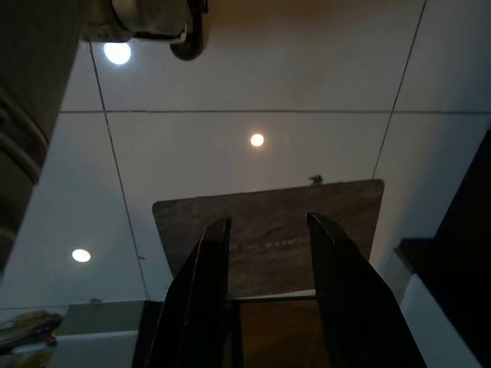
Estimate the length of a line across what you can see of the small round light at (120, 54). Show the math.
True size: about 4.7 cm
Edge pixels: (104, 54), (130, 54)
Size in the image = 130 - 104 = 26 px
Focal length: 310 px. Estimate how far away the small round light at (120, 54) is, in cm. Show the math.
Distance = focal length * true size / size in the image = 310 * 4.7 / 26 = 56.0 cm
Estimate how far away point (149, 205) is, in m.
0.743
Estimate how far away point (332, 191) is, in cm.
75.0
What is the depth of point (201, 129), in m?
0.644
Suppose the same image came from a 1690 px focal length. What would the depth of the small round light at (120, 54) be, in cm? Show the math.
Distance = focal length * true size / size in the image = 1690 * 4.7 / 26 = 305.5 cm
